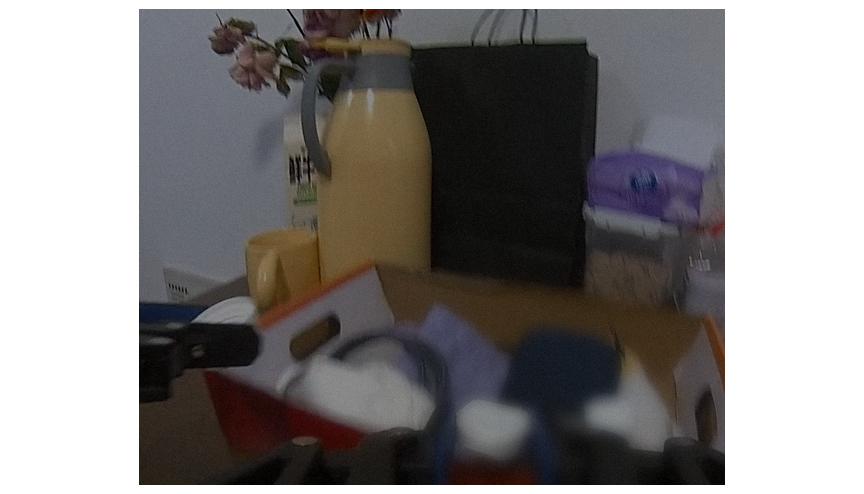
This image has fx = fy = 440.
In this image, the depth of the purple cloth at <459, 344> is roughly 333 millimetres.
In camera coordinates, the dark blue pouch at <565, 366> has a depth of 252 millimetres.
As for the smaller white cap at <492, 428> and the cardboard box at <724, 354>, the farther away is the cardboard box.
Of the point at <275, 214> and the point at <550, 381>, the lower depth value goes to the point at <550, 381>.
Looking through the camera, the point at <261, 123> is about 887 millimetres away.
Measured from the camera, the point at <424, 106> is 590 millimetres away.
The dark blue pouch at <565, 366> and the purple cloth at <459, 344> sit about 101 millimetres from each other.
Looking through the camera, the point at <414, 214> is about 506 millimetres away.
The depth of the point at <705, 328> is 307 millimetres.
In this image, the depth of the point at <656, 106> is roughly 527 millimetres.
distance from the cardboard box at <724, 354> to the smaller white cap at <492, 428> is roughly 225 millimetres
